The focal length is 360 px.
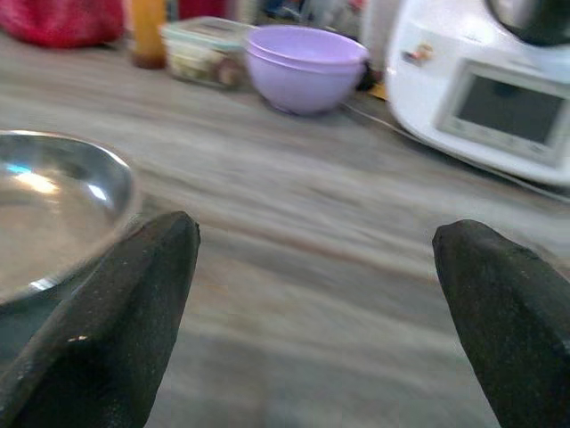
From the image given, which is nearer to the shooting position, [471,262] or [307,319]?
[471,262]

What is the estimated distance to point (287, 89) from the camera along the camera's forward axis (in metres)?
0.395

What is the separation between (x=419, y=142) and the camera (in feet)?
1.323

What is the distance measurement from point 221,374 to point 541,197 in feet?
1.110

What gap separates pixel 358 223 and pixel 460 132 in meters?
0.177

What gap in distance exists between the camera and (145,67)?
1.607 ft

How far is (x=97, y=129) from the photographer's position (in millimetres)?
328

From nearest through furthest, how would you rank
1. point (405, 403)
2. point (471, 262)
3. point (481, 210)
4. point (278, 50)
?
1. point (471, 262)
2. point (405, 403)
3. point (481, 210)
4. point (278, 50)

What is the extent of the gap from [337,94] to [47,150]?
0.941ft

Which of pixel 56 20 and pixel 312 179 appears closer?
pixel 312 179

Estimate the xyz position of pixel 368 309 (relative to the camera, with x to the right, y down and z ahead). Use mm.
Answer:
(45, 56, 200)

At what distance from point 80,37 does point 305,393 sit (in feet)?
1.834

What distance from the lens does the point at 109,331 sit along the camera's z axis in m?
0.057

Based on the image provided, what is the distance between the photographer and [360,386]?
16.3 cm

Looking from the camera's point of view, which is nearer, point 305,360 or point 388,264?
point 305,360

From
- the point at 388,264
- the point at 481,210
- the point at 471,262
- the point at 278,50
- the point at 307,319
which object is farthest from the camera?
the point at 278,50

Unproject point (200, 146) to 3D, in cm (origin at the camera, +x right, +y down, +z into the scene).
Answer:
(-7.9, -5.7, 33.0)

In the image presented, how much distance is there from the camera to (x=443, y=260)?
9.7 cm

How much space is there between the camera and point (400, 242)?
25.5 cm

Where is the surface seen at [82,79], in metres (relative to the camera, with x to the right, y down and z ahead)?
(-0.244, -0.153, 0.427)

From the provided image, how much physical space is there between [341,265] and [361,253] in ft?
0.067

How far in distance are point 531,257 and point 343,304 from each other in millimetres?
136

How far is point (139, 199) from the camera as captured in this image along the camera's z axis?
202 mm
